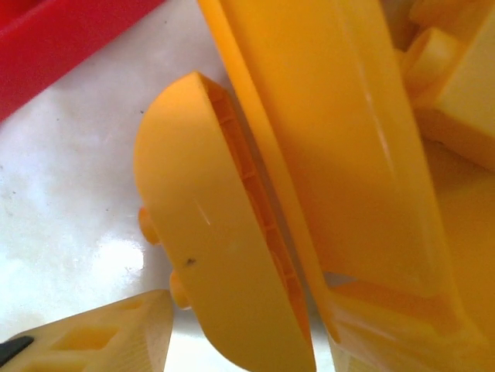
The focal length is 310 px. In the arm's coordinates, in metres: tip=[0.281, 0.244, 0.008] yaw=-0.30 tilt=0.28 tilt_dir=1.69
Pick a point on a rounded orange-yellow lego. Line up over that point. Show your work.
Rounded orange-yellow lego: at (209, 232)
Spot straight below the gripper: (249, 303)
Error right in the picture ≈ -0.004 m
Error up in the picture ≈ 0.034 m
Picture right, in the arm's axes = (cos(yaw), sin(yaw)) = (cos(-0.30), sin(-0.30)) = (0.955, -0.296)
Picture up, in the arm's axes = (-sin(yaw), cos(yaw)) = (0.296, 0.955)
Move = error right × picture right + error up × picture up = -0.004 × (0.955, -0.296) + 0.034 × (0.296, 0.955) = (0.006, 0.034) m
New position = tip + move = (0.281, 0.244) + (0.006, 0.034) = (0.287, 0.278) m
Length of the move = √(0.006² + 0.034²) = 0.035 m
Lined up before the move (within 0.02 m)? 0.035 ≥ 0.02, so no
